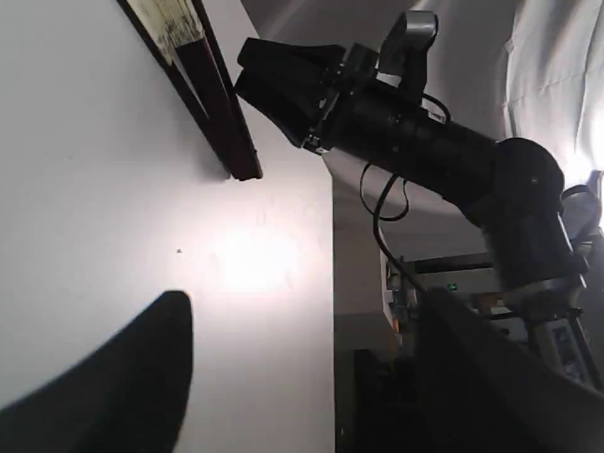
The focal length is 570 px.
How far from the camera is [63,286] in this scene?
0.279m

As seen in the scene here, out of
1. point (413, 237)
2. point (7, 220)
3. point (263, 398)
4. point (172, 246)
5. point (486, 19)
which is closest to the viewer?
point (7, 220)

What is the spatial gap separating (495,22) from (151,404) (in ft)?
5.854

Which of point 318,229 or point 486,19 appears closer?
point 318,229

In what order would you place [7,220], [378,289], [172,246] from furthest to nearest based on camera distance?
[378,289] → [172,246] → [7,220]

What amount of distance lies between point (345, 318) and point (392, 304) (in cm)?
26.7

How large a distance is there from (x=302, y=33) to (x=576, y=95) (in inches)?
43.19

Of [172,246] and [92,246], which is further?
[172,246]

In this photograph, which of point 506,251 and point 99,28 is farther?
point 506,251

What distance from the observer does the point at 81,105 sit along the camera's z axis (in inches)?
12.05

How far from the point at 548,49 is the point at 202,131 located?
5.389 feet

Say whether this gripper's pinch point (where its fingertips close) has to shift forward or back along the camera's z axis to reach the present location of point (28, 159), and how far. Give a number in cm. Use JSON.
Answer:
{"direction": "forward", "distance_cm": 14.0}

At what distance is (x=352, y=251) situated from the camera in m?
2.503

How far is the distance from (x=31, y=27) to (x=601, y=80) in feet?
7.022

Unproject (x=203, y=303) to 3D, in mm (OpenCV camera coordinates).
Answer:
(-73, 57, 423)

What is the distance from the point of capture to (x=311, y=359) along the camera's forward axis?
67.0 centimetres

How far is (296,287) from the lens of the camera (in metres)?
0.649

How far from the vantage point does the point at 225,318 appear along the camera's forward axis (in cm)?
45.6

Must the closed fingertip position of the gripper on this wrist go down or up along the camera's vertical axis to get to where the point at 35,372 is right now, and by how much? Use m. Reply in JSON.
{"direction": "down", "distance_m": 0.042}

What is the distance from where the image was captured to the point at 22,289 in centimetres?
25.4

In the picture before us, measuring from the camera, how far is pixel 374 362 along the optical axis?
2.906 metres

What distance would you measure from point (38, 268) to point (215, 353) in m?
0.192

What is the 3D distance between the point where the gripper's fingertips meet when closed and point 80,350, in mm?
203

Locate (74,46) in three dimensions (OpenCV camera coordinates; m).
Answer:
(-0.124, -0.098, 0.305)

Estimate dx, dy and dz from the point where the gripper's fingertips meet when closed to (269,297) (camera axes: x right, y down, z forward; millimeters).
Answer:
(-33, 47, 435)

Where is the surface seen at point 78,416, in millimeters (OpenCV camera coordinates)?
(-27, 23, 71)

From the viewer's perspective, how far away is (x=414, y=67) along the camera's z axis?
44.0 centimetres
